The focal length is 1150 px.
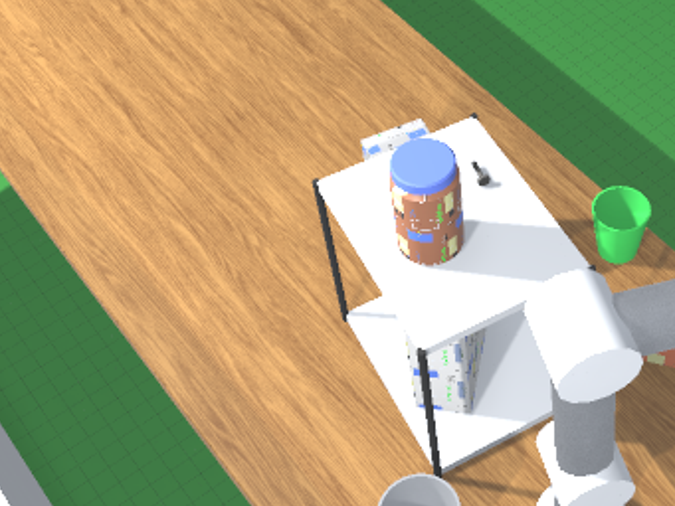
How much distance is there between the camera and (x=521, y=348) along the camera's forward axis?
1399 millimetres

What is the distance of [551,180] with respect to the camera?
1570 millimetres

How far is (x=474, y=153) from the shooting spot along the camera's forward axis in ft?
4.148

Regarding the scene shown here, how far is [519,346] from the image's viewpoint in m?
1.401

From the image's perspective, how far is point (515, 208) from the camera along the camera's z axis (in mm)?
1209

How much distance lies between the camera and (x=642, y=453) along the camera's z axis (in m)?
1.305

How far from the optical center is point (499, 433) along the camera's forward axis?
133.4 cm

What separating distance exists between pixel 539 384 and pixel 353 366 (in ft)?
0.753

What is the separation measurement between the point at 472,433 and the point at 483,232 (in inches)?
10.72

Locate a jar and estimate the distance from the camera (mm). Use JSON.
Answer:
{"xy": [426, 200], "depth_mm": 1091}

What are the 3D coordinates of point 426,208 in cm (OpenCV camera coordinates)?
(8.5, -4.2, 109.9)

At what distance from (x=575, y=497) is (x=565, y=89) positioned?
1.616m

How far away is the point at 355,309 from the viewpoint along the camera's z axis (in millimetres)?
1468

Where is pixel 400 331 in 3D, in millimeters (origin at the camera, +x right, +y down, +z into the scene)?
(79, 97, 1439)
